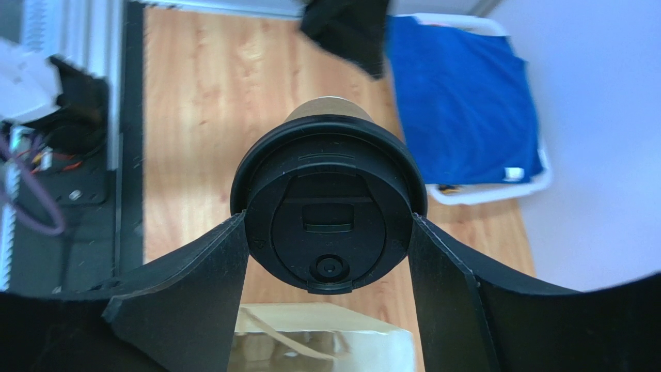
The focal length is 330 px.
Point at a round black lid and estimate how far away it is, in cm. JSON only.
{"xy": [329, 192], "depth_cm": 13.4}
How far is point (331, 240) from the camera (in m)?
0.145
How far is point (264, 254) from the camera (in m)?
0.149
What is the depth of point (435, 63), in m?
0.552
